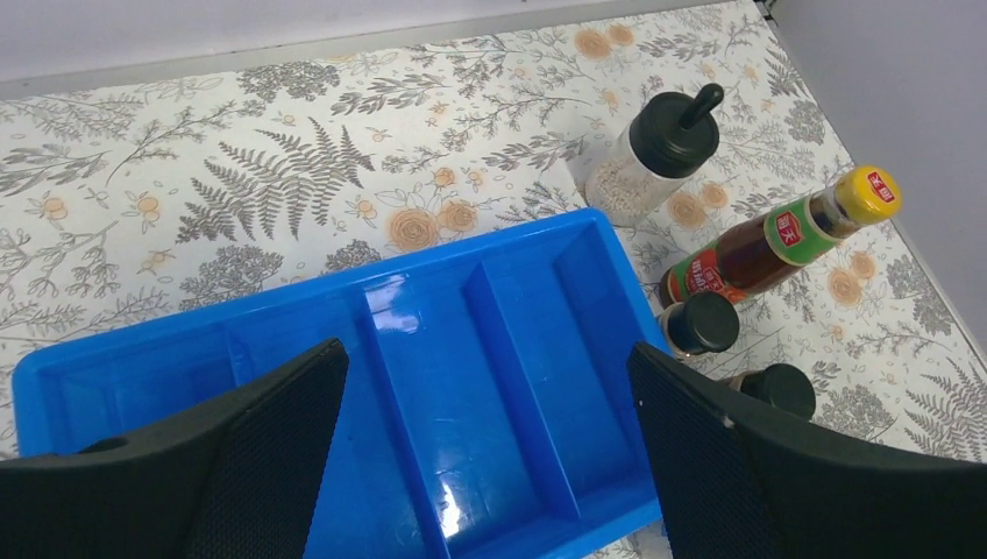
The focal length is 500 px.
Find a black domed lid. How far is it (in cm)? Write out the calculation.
Location: (673, 133)
Edges: (630, 131), (717, 131)
Span in pixels = 717 − 630 = 87 px
True span ≈ 6.5 cm
Distance = focal length × true span ÷ span in pixels = 500 × 6.5 ÷ 87 = 37.4 cm
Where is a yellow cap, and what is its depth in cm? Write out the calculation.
Location: (868, 195)
Edges: (852, 170), (885, 220)
Span in pixels = √((885 − 852)² + (220 − 170)²) = 60 px
True span ≈ 3.2 cm
Distance = focal length × true span ÷ span in pixels = 500 × 3.2 ÷ 60 = 26.7 cm
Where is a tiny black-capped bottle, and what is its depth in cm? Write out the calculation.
Location: (701, 320)
Edges: (668, 340), (736, 311)
Span in pixels = √((736 − 668)² + (340 − 311)²) = 74 px
True span ≈ 4.8 cm
Distance = focal length × true span ÷ span in pixels = 500 × 4.8 ÷ 74 = 32.4 cm
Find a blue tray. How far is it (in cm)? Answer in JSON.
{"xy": [488, 462], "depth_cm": 35.9}
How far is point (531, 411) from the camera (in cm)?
33.8
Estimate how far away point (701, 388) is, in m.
0.104
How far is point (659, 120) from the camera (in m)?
0.360
